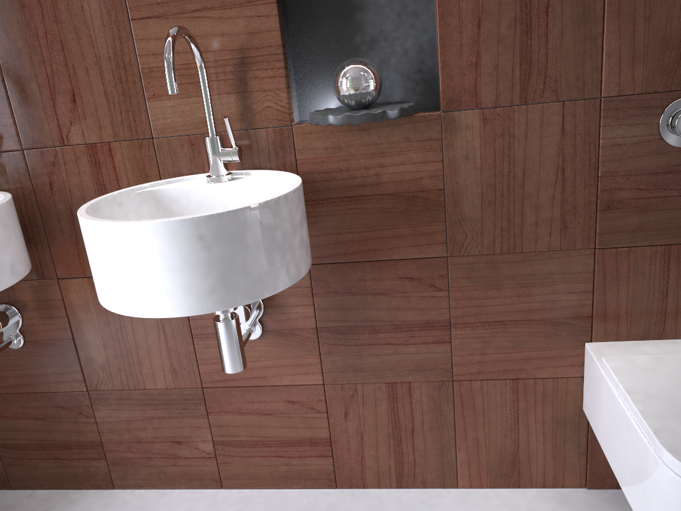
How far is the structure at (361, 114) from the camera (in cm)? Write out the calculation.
Edge pixels: (309, 118), (413, 110)
Physical span: about 22.1 cm
Span in the image = sqrt((413 - 309)^2 + (118 - 110)^2) = 104 px
Focal length: about 590 px
Depth = focal length * physical span / span in the image = 590 * 22.1 / 104 = 125.4 cm
